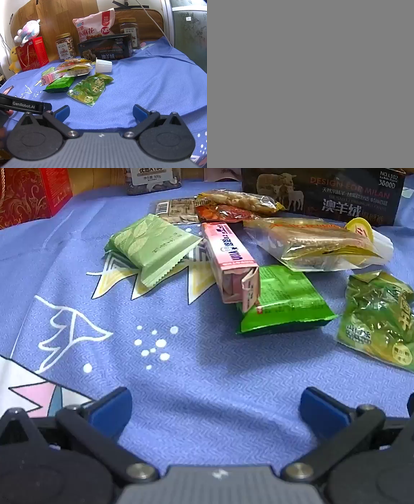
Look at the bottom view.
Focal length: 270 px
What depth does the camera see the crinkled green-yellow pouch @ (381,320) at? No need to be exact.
17 cm
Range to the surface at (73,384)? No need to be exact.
15 cm
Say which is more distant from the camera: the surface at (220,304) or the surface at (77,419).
the surface at (220,304)
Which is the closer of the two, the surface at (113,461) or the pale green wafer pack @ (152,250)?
the surface at (113,461)
